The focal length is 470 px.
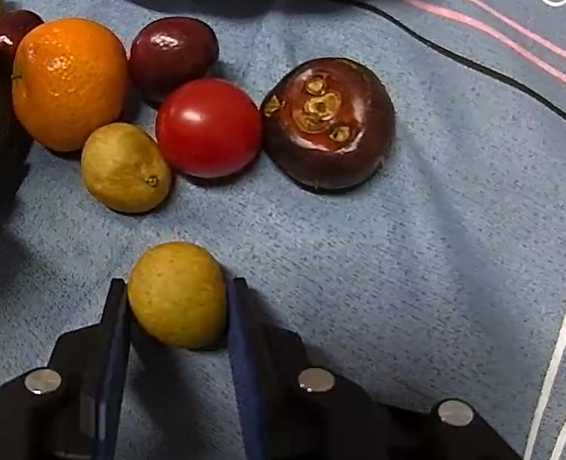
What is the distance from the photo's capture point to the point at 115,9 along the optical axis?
17.0 centimetres

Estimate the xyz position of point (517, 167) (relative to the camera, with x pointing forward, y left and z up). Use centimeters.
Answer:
(14.6, -8.3, 1.9)

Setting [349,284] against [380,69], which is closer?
[349,284]

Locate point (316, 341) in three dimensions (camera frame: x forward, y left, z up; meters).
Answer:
(0.128, -0.010, -0.031)

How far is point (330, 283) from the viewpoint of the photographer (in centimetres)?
13.3

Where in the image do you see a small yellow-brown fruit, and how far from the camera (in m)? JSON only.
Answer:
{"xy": [178, 295], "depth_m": 0.107}

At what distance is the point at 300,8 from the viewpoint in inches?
6.56

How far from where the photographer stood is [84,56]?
12.2cm

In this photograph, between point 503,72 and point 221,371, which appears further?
point 503,72

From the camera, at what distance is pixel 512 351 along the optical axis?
0.13 metres

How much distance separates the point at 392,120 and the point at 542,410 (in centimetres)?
10.2

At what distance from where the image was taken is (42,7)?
0.17 m

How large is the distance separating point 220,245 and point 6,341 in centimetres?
7.4

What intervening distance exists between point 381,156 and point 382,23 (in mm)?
65

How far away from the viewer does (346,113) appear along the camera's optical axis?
131mm

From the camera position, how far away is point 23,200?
0.14 meters

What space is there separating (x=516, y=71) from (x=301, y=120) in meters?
0.10

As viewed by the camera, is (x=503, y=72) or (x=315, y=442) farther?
(x=503, y=72)
